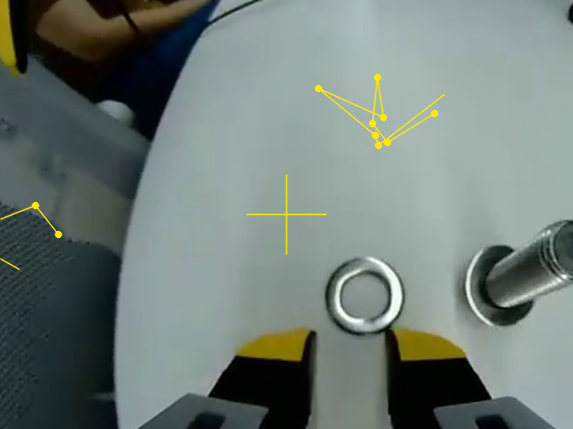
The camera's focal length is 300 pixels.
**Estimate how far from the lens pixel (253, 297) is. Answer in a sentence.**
Pixel (253, 297) is at a depth of 144 mm.

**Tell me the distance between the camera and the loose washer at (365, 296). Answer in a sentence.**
In camera coordinates, the loose washer at (365, 296) has a depth of 130 mm.

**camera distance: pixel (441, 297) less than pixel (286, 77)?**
Yes.

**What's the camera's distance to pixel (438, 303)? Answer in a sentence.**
Relative to the camera, pixel (438, 303) sits at a depth of 119 mm.

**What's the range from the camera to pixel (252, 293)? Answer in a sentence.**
Along the camera's viewing axis, pixel (252, 293) is 145 mm out.

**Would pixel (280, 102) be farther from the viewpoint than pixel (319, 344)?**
Yes.

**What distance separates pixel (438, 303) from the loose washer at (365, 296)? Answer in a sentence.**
In the real scene, pixel (438, 303) and the loose washer at (365, 296) are separated by 34 mm, point to point.

